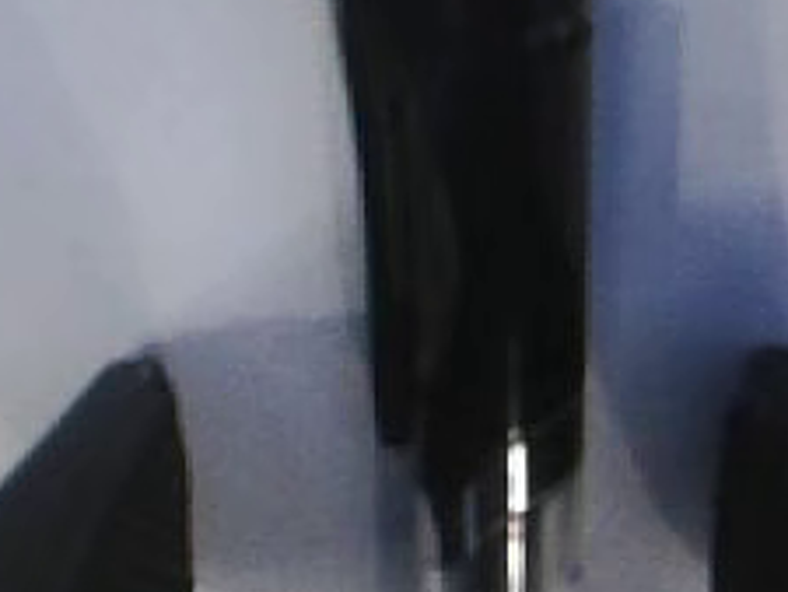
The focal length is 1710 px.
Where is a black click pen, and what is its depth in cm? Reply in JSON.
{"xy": [471, 324], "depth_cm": 10.5}
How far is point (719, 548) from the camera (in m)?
0.117
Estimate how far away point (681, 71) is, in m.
0.108
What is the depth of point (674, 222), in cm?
11.3
